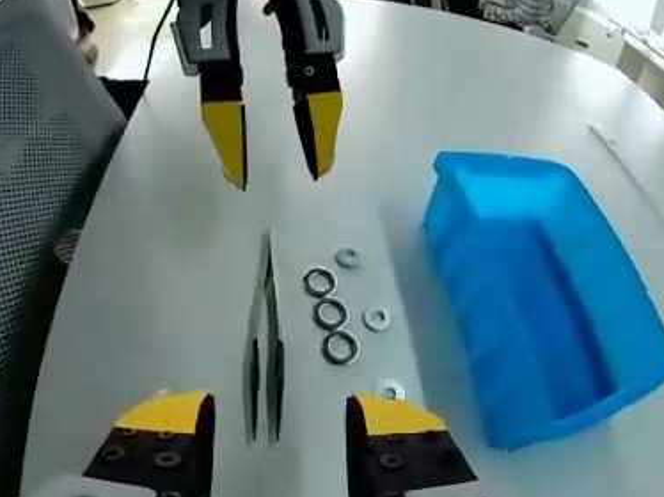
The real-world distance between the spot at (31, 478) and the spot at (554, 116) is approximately 60.4 cm.
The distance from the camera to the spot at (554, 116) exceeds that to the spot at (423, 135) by 9.5 cm.
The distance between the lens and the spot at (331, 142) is 19.8 cm.
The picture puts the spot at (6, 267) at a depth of 16.2 cm.
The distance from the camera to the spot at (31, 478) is 10.6 cm.
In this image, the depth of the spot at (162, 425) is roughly 8.5 cm.
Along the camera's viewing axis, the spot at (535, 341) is 19.7 cm out.
